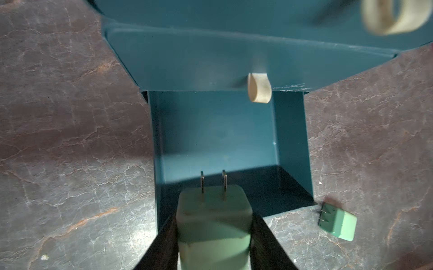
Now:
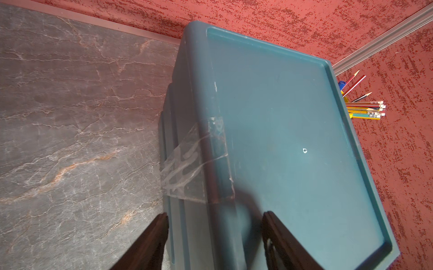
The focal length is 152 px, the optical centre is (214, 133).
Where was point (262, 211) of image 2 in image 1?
moved
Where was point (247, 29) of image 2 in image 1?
out of view
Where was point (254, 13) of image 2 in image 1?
out of view
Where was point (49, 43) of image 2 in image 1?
out of view
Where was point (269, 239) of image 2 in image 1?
on the gripper
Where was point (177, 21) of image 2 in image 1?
out of view
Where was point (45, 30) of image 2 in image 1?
out of view
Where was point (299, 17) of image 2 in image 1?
out of view
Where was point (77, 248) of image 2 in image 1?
[44, 84]
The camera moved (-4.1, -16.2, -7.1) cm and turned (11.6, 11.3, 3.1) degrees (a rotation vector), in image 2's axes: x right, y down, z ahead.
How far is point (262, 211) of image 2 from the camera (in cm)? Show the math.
Same point in image 1: it moved, so can't triangulate
Depth ≈ 9.8 cm
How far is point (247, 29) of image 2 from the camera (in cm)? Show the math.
Same point in image 1: out of view, so can't triangulate
Depth ≈ 41.2 cm
